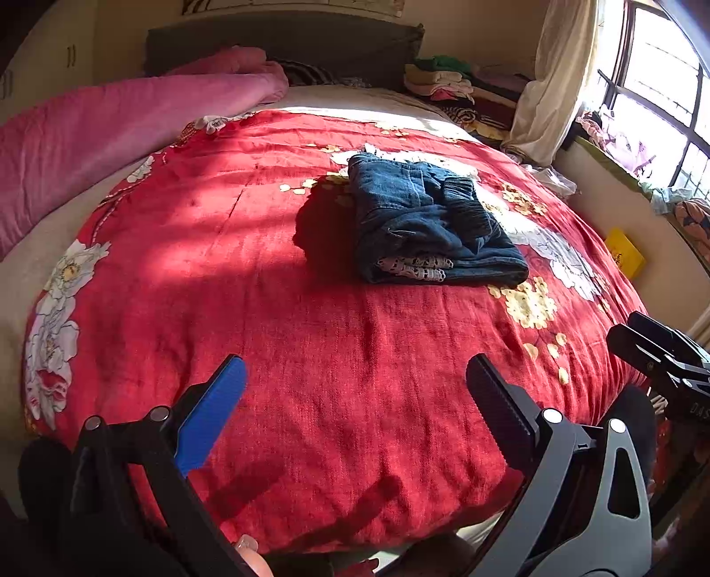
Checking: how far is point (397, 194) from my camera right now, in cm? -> 23.5 cm.
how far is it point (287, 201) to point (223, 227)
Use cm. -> 8.0 cm.
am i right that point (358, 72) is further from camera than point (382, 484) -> Yes.
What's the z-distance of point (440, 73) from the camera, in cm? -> 132.5 cm.
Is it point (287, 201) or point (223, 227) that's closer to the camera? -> Point (223, 227).
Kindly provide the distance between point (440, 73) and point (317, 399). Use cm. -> 194.6 cm.
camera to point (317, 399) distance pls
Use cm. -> 16.0 cm.
